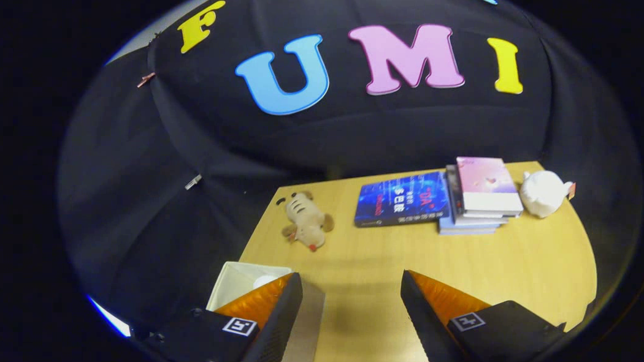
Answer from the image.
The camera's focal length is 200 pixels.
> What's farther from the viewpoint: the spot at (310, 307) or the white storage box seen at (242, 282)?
The white storage box seen at (242, 282)
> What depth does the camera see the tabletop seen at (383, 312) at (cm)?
Roughly 33.1 cm
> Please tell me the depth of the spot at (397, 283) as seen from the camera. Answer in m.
Roughly 0.382 m
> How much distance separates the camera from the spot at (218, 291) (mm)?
Roughly 348 mm
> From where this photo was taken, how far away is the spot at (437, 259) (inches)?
Roughly 15.4 in
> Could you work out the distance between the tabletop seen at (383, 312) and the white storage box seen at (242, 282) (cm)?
Roughly 35.2 cm
